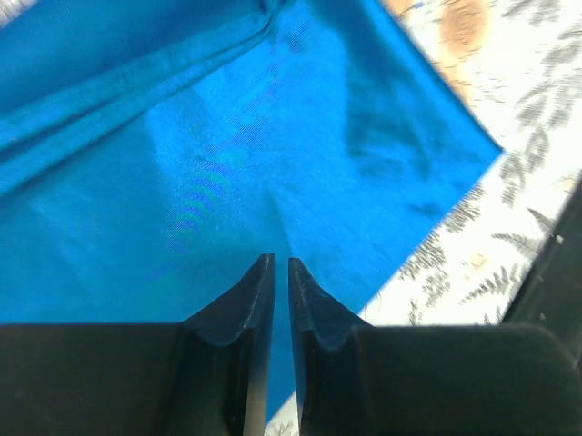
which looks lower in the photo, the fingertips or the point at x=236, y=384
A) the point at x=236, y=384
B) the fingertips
A)
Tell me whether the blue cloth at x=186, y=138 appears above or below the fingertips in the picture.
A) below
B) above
B)
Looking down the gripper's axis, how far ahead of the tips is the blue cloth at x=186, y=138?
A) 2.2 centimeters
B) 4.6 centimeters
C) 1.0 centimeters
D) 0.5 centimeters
B)
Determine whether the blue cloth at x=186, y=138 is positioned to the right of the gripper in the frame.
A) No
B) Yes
A)
